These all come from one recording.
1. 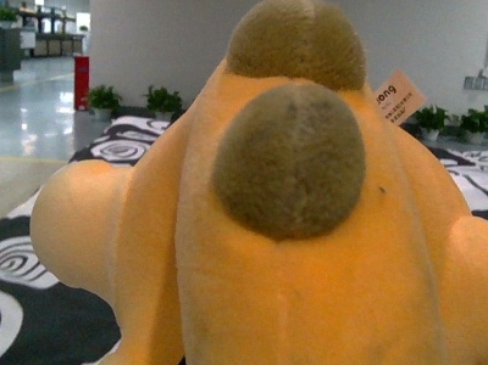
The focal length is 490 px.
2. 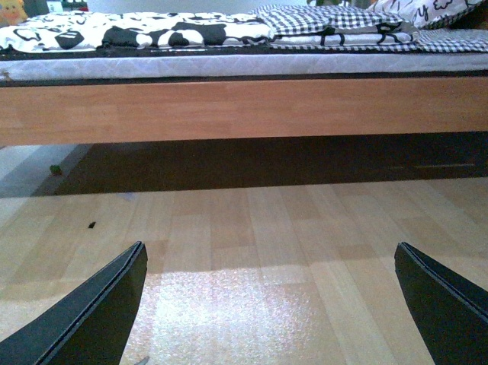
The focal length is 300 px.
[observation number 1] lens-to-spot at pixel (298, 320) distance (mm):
66
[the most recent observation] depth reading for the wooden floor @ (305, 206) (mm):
1078
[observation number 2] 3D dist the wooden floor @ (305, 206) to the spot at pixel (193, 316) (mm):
555
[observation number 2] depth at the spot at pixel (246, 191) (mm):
1155
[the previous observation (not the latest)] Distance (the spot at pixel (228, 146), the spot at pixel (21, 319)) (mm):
421
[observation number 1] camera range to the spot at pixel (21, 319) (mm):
426
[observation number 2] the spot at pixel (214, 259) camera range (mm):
870
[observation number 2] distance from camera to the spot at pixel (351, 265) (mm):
843
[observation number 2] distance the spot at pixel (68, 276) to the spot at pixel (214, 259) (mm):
390
